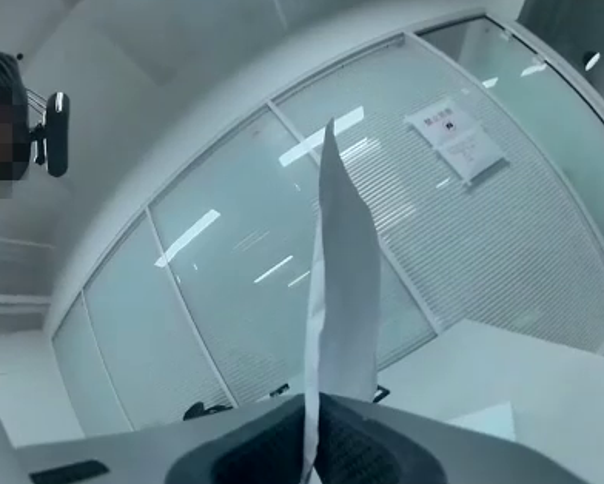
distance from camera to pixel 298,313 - 108.4 cm
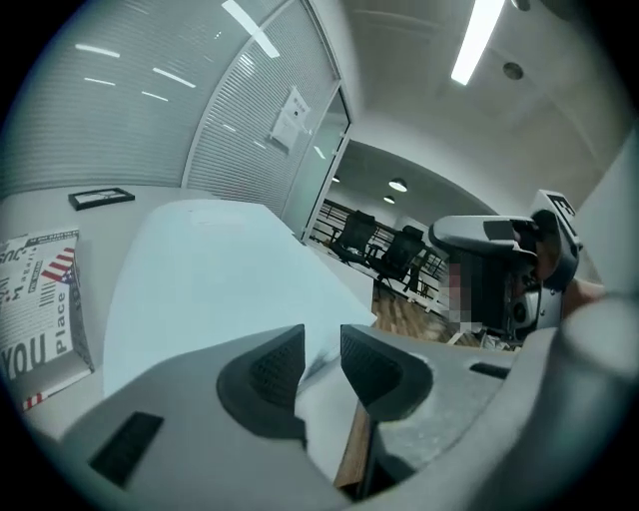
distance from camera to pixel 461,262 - 11.6 cm
